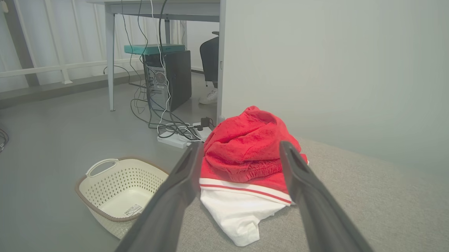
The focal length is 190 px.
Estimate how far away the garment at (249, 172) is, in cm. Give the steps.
Physical size ≈ 17.2 cm
Edge pixels: (212, 132), (282, 208)
Size in the image = sqrt((282 - 212)^2 + (208 - 132)^2) = 103 px
Depth = focal length * physical size / size in the image = 190 * 17.2 / 103 = 31.7 cm
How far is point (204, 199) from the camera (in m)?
0.29
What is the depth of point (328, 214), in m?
0.06
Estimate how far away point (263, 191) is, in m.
0.29
